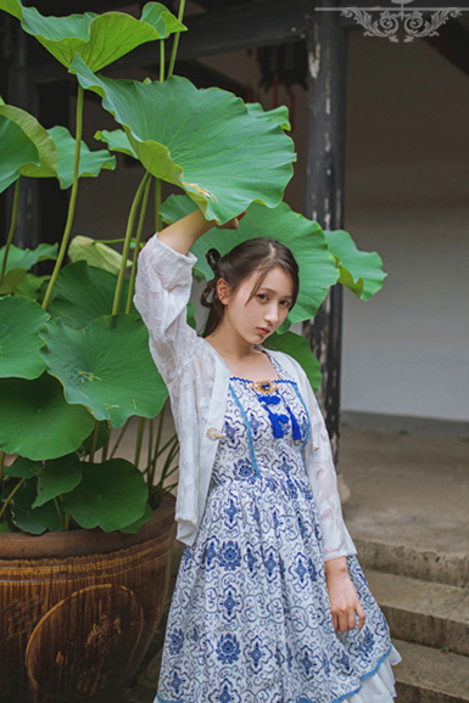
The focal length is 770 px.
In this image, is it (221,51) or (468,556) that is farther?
(221,51)

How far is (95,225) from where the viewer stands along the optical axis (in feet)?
17.7

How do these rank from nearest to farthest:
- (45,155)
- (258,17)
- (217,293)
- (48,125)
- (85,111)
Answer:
1. (217,293)
2. (45,155)
3. (258,17)
4. (48,125)
5. (85,111)

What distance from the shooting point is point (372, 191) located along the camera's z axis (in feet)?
15.3

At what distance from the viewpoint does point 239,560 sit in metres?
1.32

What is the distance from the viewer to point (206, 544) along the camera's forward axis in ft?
4.42

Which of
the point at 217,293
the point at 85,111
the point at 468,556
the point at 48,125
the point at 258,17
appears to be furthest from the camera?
the point at 85,111

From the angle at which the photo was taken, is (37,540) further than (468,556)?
No

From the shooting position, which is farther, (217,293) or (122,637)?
(122,637)

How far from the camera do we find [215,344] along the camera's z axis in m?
1.45

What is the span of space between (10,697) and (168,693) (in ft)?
1.56

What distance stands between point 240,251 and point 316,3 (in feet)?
5.60

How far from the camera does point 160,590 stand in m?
1.84

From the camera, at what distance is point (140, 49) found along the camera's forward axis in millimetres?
3342

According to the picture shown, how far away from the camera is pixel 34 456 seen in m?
1.50

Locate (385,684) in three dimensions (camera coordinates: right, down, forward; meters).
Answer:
(0.28, 0.61, 1.42)

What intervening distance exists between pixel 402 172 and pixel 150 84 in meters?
3.28

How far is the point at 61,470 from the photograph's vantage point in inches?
64.4

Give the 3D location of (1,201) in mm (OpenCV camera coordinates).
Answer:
(-1350, -873, 4413)

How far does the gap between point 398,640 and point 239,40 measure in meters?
2.19

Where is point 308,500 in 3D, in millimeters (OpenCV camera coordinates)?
(136, 274, 1419)

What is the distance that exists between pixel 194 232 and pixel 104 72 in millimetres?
3347

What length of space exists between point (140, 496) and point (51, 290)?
51 centimetres
